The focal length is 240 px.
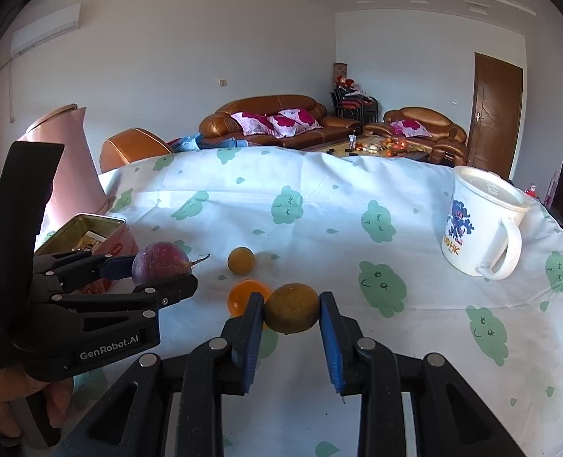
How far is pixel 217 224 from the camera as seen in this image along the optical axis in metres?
0.290

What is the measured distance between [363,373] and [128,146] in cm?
150.8

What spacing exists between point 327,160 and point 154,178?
302 millimetres

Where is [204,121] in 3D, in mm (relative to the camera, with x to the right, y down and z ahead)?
(-889, -1243, 2415)

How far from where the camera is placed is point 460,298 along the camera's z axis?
167 millimetres

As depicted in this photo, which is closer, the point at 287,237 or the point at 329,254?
the point at 329,254

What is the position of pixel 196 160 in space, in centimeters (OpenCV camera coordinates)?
(-14.6, -11.8, 37.3)

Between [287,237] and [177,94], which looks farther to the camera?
[177,94]

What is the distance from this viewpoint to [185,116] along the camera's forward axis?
2.284m

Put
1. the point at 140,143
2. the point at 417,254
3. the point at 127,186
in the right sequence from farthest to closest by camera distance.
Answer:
the point at 140,143 > the point at 127,186 > the point at 417,254

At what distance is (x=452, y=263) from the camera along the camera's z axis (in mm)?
206

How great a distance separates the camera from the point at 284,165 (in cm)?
33.4

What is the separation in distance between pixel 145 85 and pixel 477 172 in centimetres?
270.2

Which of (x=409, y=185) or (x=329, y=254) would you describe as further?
(x=409, y=185)

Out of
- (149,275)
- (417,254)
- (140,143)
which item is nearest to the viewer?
(149,275)

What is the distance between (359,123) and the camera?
3134 mm

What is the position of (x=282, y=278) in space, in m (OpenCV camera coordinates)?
(0.001, 0.045, 0.210)

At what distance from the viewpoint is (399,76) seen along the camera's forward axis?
2.993 metres

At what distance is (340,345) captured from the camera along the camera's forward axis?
75 millimetres

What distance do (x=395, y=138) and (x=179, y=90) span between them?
267.7cm

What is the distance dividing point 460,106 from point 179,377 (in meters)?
4.270

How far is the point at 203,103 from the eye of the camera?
2378 millimetres

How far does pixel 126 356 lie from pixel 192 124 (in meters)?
2.791
